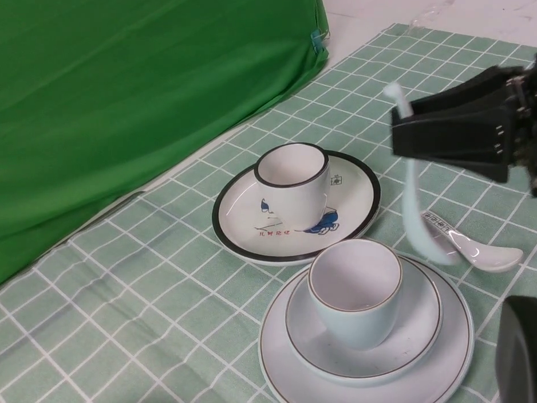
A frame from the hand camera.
Q1. For a two-finger grasp, how wide is the cup at (356, 270)?
[1] 67 mm
[2] 46 mm
[3] 97 mm
A1. 1

Q2. What's the depth of the spoon at (488, 257) in this frame?
[1] 219 mm
[2] 490 mm
[3] 734 mm
[4] 328 mm
A2. 2

Q3. Which is further off, the plate at (254, 235) or the cup at (356, 270)?
[1] the cup
[2] the plate
A3. 2

